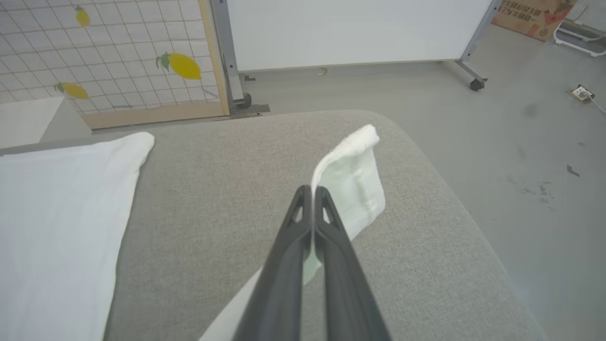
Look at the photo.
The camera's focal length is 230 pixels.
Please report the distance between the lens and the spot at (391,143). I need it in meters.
0.371 meters
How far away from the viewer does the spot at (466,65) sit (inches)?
45.3 inches
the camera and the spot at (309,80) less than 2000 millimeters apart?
yes
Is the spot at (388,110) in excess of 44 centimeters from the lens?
yes
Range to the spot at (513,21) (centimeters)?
163.5 centimeters
